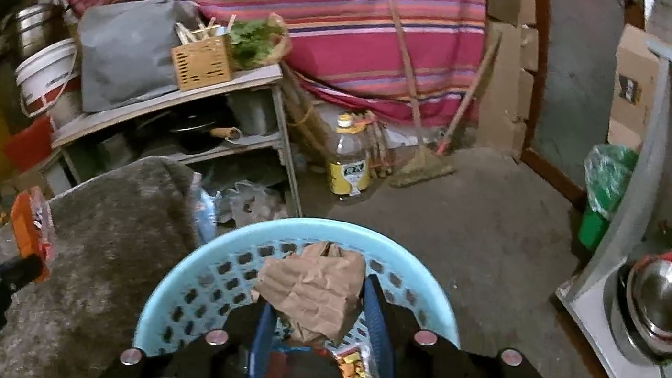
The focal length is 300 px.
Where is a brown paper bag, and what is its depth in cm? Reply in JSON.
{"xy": [314, 287], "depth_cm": 11.0}
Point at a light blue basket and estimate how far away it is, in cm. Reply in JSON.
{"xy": [192, 302], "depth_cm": 25.3}
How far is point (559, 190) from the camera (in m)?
1.059
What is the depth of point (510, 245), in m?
0.883
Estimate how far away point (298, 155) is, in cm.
118.5
